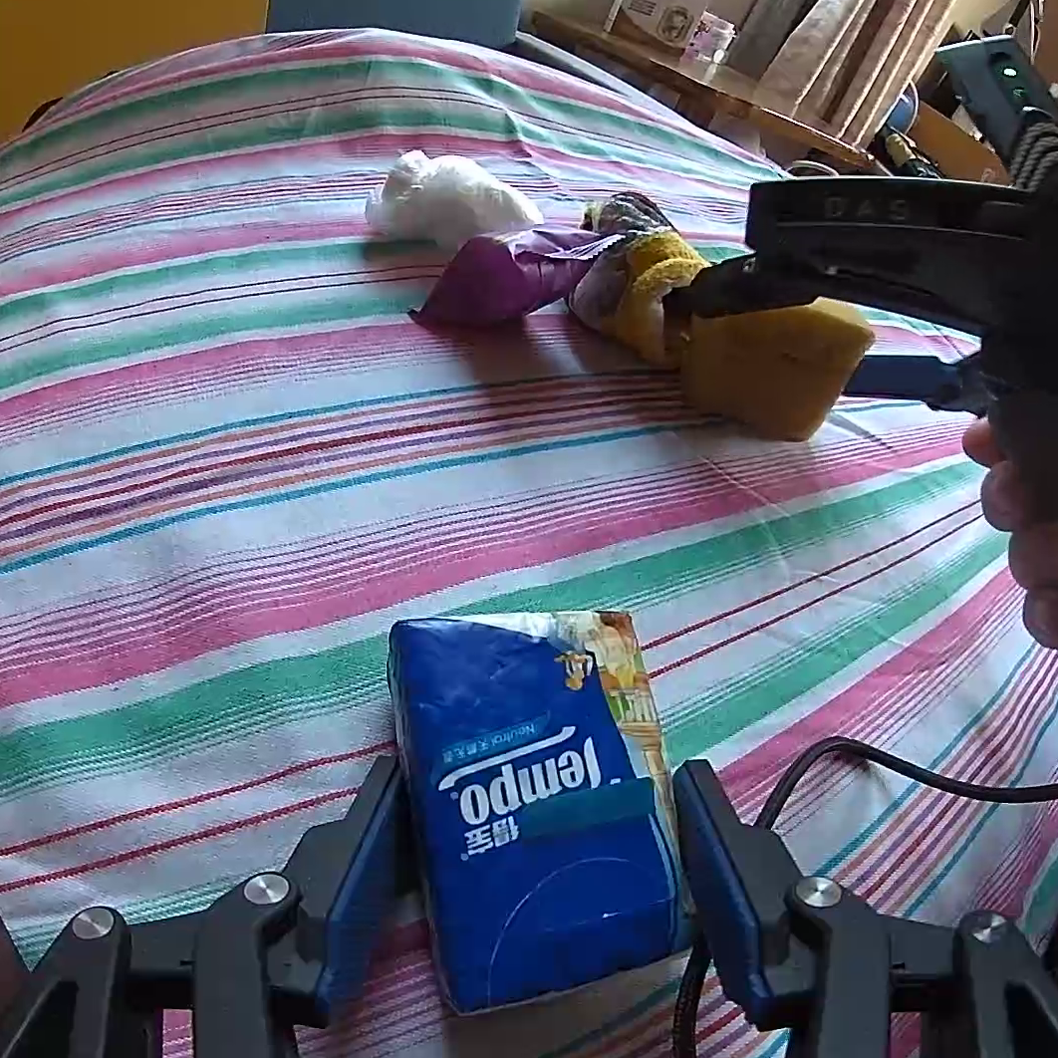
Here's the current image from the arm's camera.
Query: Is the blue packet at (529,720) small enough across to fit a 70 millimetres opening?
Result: Yep.
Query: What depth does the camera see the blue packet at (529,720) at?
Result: 10.5 centimetres.
